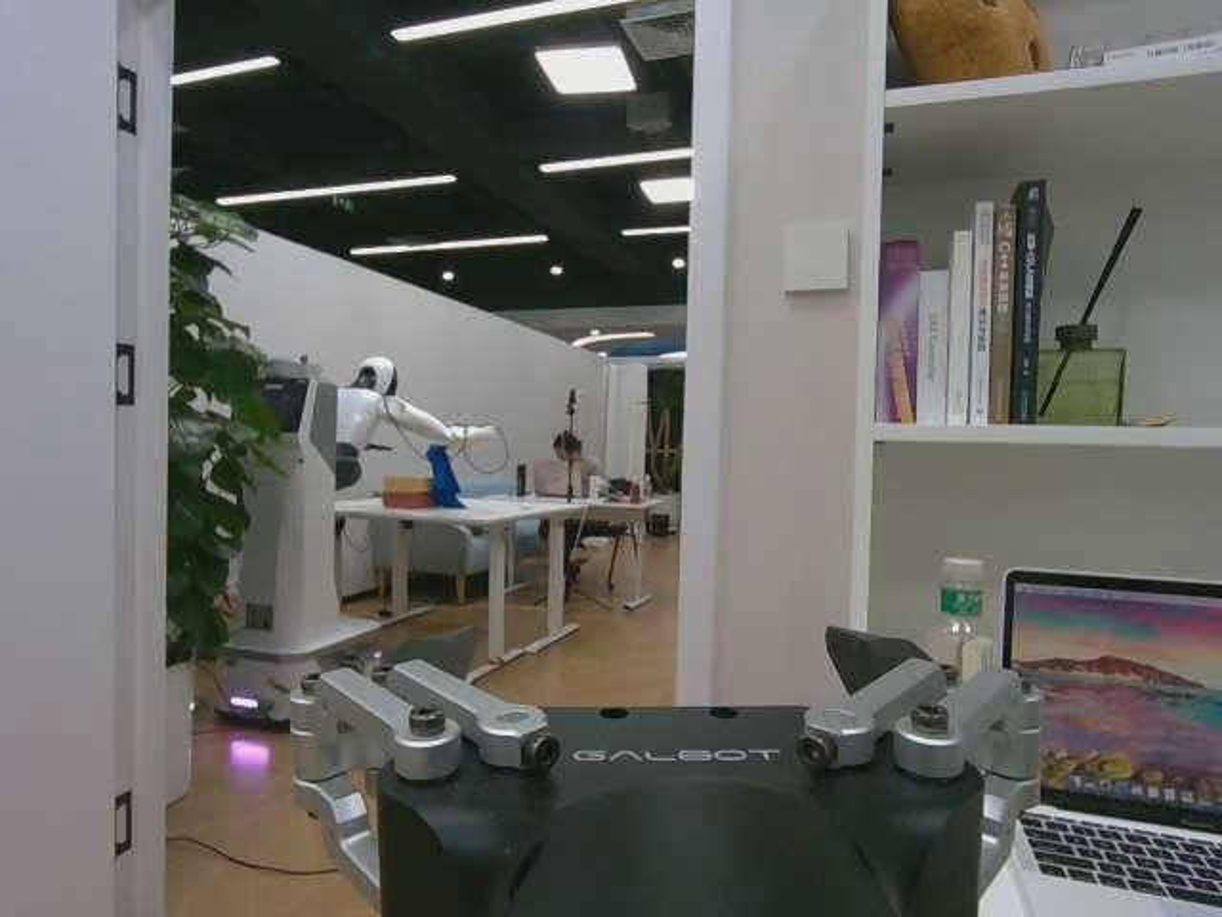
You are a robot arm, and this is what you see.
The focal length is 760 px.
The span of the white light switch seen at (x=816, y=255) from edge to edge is 8 cm.
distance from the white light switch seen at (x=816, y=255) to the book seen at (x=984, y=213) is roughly 27 cm
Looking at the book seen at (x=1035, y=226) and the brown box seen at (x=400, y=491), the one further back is the brown box.
